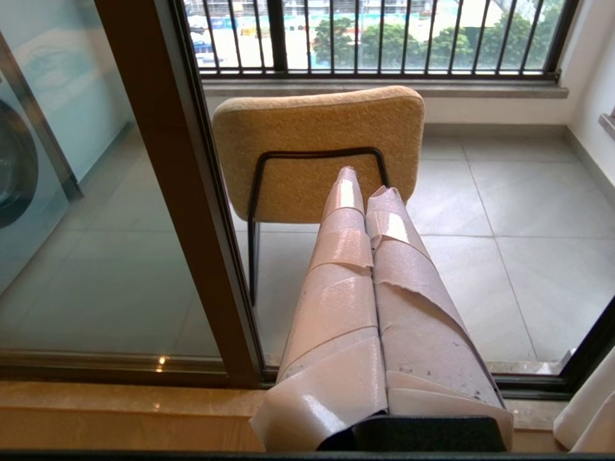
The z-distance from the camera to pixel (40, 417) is 1.227 meters.
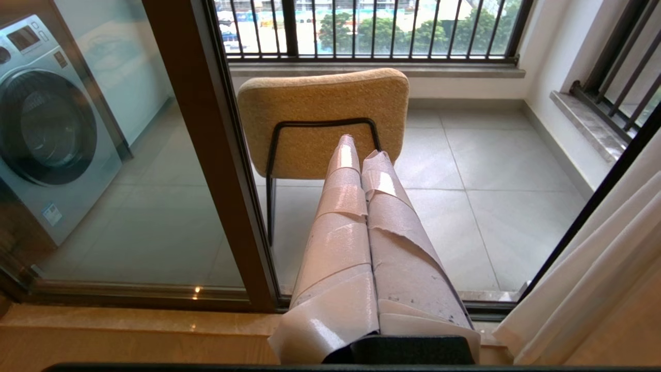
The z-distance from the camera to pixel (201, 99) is 0.668 meters.
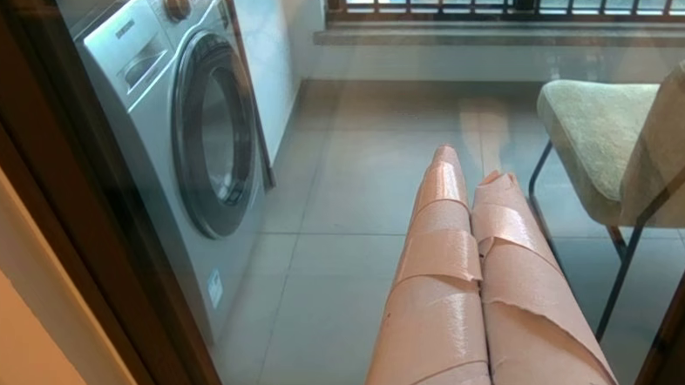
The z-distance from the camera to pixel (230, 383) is 1.174 meters.
